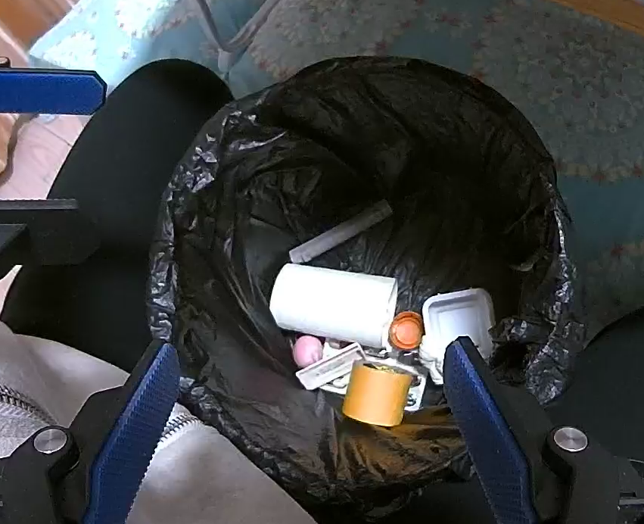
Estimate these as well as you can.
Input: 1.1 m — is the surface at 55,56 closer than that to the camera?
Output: yep
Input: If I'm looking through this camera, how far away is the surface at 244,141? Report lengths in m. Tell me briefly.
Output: Estimated at 0.277 m.
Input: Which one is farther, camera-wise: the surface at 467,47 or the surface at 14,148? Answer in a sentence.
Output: My answer is the surface at 14,148.
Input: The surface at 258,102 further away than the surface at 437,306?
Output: nope
